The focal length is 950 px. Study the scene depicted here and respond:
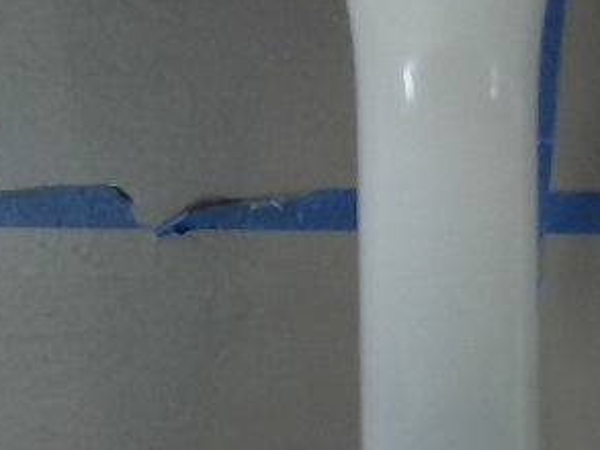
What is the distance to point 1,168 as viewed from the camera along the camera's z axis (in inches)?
8.06

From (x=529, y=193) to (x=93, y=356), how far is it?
12.8 centimetres

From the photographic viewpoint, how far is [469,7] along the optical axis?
12.2 centimetres

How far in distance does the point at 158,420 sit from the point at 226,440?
17mm

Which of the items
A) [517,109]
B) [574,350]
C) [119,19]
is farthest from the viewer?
[574,350]

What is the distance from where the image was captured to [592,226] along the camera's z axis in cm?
19.8

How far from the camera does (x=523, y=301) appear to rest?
12.6 centimetres

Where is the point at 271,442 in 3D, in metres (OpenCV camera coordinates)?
(-0.007, 0.052, 0.227)

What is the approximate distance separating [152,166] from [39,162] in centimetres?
2.4

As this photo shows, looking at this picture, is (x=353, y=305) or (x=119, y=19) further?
(x=353, y=305)

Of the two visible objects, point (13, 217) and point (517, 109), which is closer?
point (517, 109)

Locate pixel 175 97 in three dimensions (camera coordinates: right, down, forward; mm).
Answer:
(-25, -26, 195)

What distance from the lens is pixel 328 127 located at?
0.640ft

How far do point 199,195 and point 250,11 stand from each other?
0.04 metres

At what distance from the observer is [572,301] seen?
20.6 cm

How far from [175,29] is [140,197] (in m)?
0.04

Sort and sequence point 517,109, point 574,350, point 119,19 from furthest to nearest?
point 574,350
point 119,19
point 517,109

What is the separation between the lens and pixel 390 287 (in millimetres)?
125

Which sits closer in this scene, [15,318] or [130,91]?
[130,91]

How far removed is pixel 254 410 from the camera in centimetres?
22.4

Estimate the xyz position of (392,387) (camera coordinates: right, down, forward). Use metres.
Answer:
(0.012, 0.022, 0.125)

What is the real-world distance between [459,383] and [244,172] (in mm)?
90

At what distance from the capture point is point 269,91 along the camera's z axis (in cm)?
19.3
